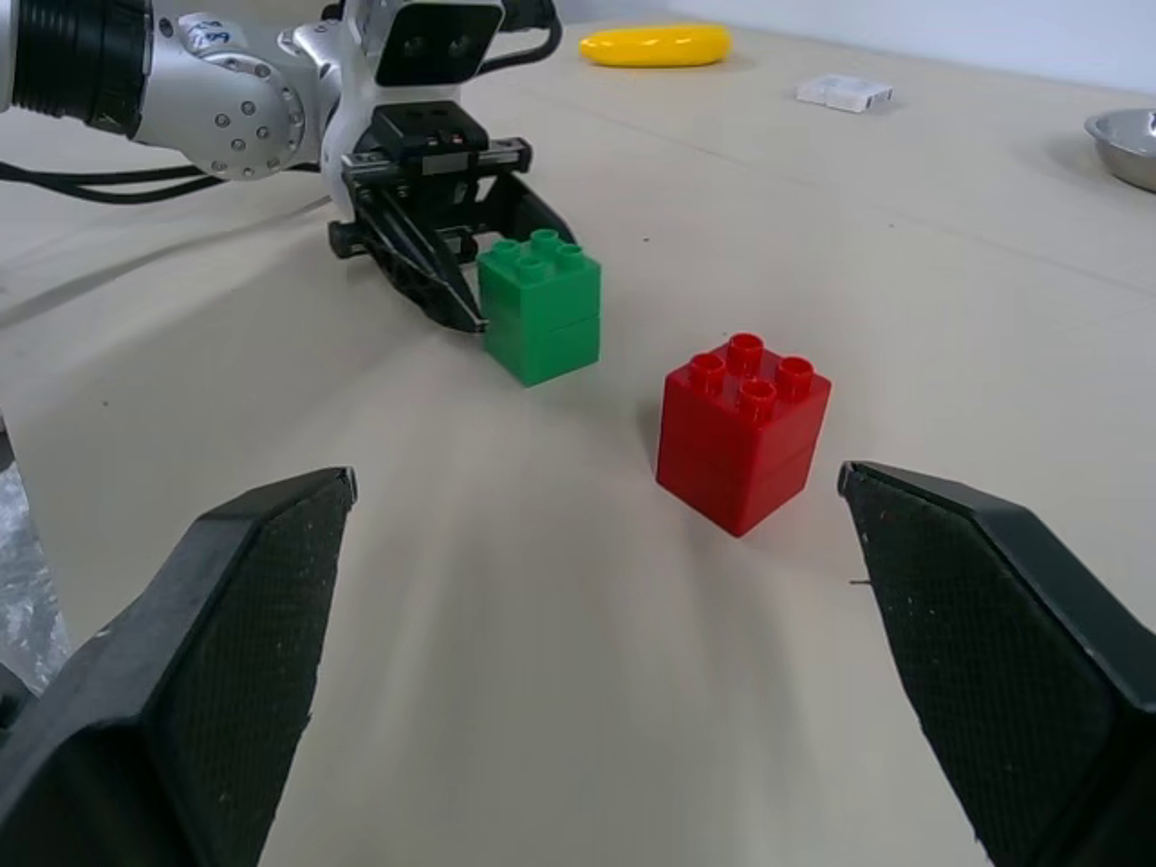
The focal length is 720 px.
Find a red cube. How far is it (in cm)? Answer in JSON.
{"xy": [745, 407], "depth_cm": 17.4}
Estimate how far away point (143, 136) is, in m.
0.291
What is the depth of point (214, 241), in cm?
34.4
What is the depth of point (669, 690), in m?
0.154
